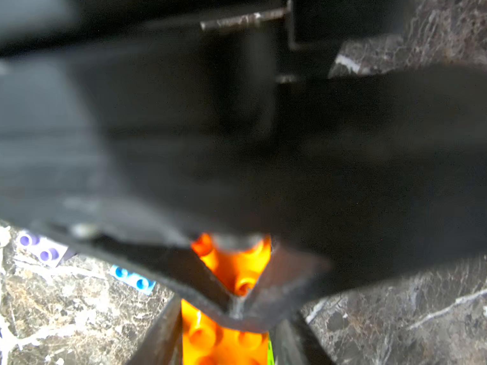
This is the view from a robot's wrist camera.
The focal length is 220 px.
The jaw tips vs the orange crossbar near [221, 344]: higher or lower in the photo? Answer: Higher.
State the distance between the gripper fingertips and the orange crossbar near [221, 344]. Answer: 1.8 cm.
